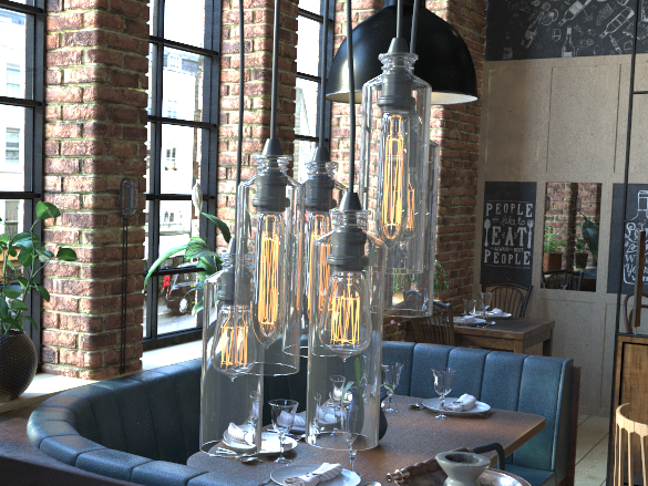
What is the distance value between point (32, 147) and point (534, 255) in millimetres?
4552

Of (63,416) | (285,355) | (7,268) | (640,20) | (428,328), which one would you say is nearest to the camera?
(285,355)

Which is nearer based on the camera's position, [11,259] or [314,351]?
[314,351]

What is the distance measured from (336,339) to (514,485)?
0.38 meters

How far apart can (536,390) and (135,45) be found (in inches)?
89.5

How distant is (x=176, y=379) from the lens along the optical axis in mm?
3729

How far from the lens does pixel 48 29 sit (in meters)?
3.55

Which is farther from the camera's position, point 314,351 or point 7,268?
point 7,268

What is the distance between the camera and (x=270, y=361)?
3.60ft

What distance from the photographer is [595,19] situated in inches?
279

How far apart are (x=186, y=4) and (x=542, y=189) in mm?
3629

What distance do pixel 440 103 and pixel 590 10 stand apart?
3.91 m

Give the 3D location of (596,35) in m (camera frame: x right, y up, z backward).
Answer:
(1.87, 1.44, -7.09)

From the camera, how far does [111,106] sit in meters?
3.54

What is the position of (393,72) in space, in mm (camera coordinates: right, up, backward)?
(77, 193, -1125)

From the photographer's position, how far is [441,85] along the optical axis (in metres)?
3.20

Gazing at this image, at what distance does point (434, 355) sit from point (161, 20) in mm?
1976

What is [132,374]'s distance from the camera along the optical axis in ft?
12.0

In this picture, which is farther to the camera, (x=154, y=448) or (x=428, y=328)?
(x=428, y=328)

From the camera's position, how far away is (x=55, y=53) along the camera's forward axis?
3542mm

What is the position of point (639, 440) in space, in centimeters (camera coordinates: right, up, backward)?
(164, -104, -530)

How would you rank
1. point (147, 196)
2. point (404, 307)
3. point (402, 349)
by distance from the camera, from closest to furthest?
1. point (404, 307)
2. point (147, 196)
3. point (402, 349)

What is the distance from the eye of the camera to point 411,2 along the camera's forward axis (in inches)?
132
